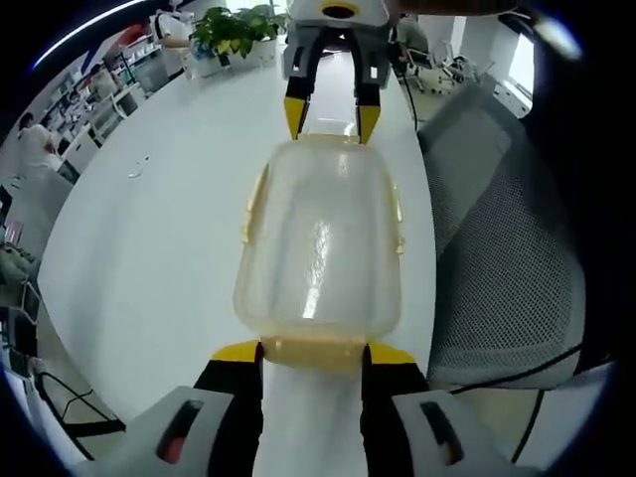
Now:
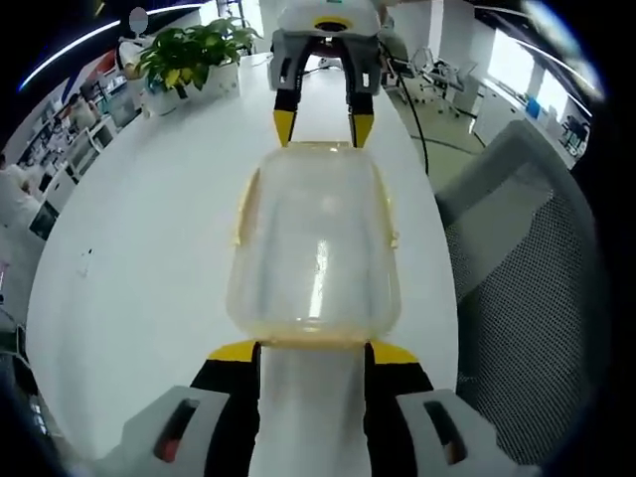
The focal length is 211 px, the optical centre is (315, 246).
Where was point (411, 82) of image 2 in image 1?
[430, 74]
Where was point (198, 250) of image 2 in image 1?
[255, 142]
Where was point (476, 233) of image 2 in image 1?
[442, 150]
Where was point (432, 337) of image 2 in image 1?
[408, 193]
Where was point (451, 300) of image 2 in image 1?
[422, 179]
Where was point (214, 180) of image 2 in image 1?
[265, 111]
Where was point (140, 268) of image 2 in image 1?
[204, 156]
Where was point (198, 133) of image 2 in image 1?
[245, 88]
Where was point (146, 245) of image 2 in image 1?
[210, 144]
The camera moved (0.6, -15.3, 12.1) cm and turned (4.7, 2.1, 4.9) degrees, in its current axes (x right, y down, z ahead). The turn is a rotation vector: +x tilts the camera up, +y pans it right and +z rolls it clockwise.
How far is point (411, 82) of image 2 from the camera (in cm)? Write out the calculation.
Match in image 1: (430, 74)
Lens distortion: too large to triangulate
Estimated depth: about 267.3 cm
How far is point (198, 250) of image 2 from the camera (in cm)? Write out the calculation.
Match in image 1: (255, 142)
Lens distortion: too large to triangulate
Estimated depth: about 22.4 cm
